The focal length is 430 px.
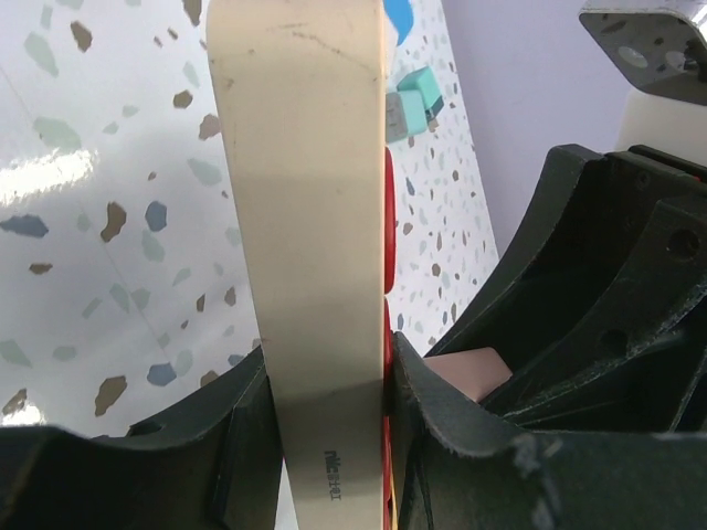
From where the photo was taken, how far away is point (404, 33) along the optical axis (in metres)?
0.419

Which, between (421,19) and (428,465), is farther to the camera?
(421,19)

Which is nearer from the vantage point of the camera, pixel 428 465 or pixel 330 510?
pixel 428 465

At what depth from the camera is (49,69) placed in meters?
0.185

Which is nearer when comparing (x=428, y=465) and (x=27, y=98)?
(x=428, y=465)

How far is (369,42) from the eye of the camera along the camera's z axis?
69mm

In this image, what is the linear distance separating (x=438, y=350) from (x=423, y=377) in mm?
70

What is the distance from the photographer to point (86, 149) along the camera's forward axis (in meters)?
0.195

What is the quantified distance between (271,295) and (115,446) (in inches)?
2.00

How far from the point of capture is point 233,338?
257 millimetres

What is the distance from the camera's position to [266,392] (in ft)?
0.332

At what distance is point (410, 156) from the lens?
1.469ft

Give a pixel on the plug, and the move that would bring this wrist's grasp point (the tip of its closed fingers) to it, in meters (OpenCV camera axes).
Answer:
(471, 369), offset (0.049, 0.013, 0.012)

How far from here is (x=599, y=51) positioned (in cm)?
50.7

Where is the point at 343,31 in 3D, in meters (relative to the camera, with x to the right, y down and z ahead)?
(-0.003, -0.038, 0.068)

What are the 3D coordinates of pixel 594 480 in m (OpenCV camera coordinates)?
(0.017, 0.016, 0.031)

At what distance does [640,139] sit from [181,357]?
227 millimetres

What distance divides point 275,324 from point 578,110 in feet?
1.908
